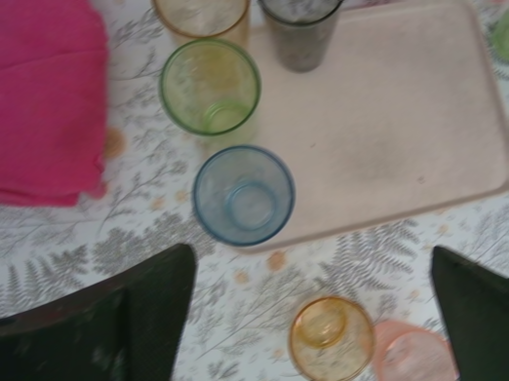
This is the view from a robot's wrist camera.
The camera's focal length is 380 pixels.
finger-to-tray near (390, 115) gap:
37 cm
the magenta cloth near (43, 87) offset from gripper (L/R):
27 cm to the left
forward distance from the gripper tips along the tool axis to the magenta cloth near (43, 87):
24 cm
